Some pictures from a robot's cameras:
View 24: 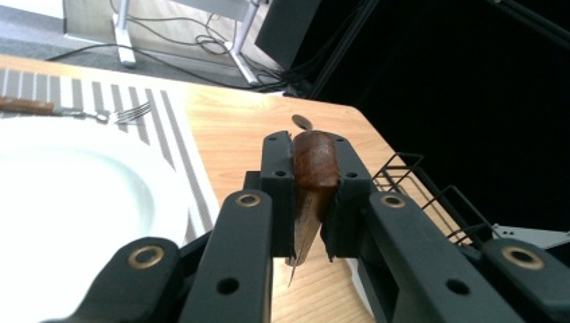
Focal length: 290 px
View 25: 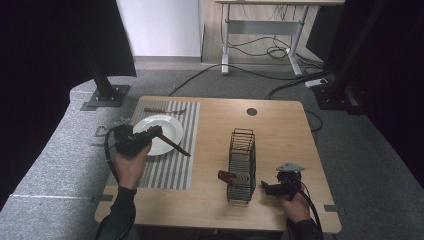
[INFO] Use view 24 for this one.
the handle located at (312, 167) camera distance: 3.5 inches
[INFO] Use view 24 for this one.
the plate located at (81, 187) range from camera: 11.1 inches
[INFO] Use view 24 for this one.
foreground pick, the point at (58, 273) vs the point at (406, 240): the point at (406, 240)
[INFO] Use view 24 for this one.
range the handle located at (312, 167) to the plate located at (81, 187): 11.2 inches
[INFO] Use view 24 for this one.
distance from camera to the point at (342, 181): 3.3 inches
